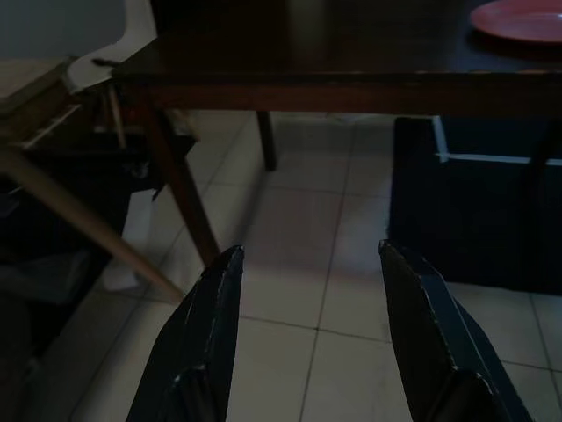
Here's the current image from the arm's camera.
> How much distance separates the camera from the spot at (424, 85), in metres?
0.472 m
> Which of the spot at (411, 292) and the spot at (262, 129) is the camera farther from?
the spot at (262, 129)
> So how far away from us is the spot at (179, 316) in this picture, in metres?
0.081 m
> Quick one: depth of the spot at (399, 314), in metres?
0.090 m
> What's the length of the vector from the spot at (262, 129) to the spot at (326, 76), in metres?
0.779 m
